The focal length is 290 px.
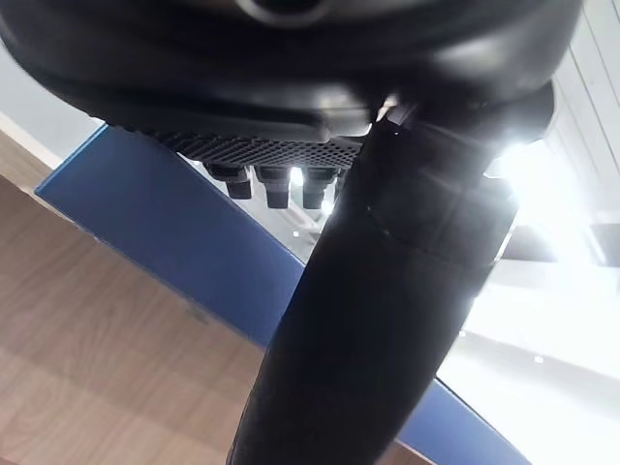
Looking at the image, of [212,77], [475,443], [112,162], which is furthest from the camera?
[475,443]

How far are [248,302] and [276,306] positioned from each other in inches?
0.40

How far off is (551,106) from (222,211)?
0.088 metres

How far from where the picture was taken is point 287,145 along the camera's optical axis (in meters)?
0.074

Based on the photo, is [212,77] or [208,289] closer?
[212,77]

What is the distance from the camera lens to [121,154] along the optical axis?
86 mm

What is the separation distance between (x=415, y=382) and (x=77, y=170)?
0.102 m

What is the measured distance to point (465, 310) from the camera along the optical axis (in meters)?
0.055

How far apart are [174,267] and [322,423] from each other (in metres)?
0.066

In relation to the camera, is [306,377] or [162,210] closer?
[306,377]

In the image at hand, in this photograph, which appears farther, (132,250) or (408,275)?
(132,250)

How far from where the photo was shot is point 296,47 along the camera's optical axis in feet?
0.129

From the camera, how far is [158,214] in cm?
8.9

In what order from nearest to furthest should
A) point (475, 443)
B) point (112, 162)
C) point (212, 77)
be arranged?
point (212, 77) < point (112, 162) < point (475, 443)

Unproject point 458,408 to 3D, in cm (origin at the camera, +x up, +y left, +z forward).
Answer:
(-8.6, -7.3, 15.5)

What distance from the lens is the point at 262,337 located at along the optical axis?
0.353 ft

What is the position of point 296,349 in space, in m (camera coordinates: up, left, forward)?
(-0.020, 0.005, 0.056)

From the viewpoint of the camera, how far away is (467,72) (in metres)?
0.042

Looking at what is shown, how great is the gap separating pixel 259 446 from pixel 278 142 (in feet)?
0.224

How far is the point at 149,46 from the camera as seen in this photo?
39 millimetres

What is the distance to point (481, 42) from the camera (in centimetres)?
3.8

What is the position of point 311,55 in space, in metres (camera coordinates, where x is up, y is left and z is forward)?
(0.026, 0.001, 0.040)

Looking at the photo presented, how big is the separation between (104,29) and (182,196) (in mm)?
58
